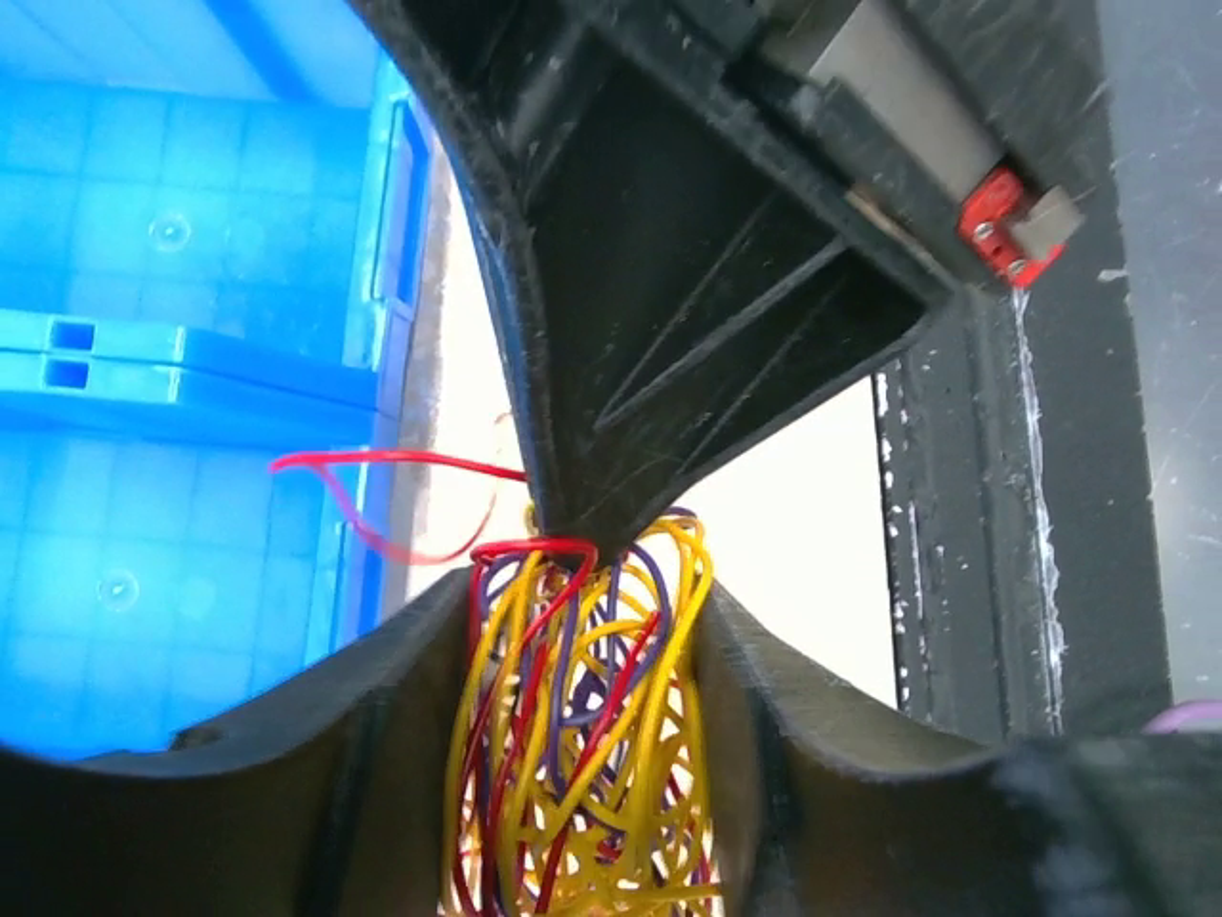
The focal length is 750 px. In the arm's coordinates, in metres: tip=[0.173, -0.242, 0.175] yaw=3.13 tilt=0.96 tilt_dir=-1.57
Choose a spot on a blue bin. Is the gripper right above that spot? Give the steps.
Blue bin: at (214, 230)
Where the gripper would land: (582, 587)
Error right in the picture ≈ -0.168 m
Error up in the picture ≈ 0.144 m
Picture right, in the arm's axes = (cos(yaw), sin(yaw)) = (cos(3.13), sin(3.13)) = (-1.000, 0.012)
Picture up, in the arm's axes = (-sin(yaw), cos(yaw)) = (-0.012, -1.000)
Move = error right × picture right + error up × picture up = -0.168 × (-1.000, 0.012) + 0.144 × (-0.012, -1.000) = (0.166, -0.146) m
New position = tip + move = (0.173, -0.242) + (0.166, -0.146) = (0.339, -0.388) m
Length of the move = √(0.166² + (-0.146)²) = 0.221 m
Lined up (within 0.02 m)? 0.221 ≥ 0.02, so no
